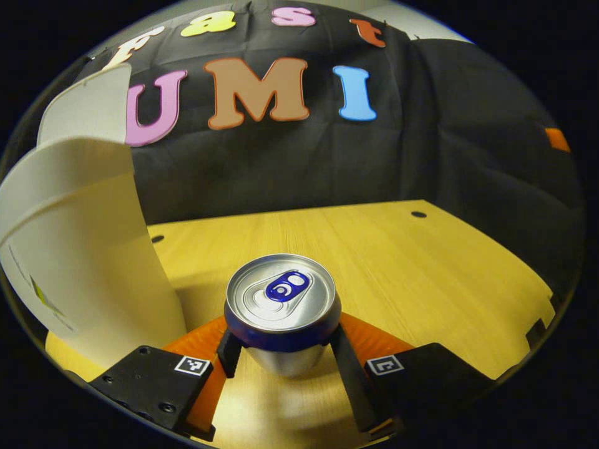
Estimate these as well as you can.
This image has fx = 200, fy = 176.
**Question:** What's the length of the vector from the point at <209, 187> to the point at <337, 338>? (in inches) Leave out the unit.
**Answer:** 24.6

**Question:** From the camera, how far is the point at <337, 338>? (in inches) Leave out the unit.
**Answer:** 4.0

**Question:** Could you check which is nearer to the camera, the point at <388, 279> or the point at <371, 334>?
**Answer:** point at <371, 334>

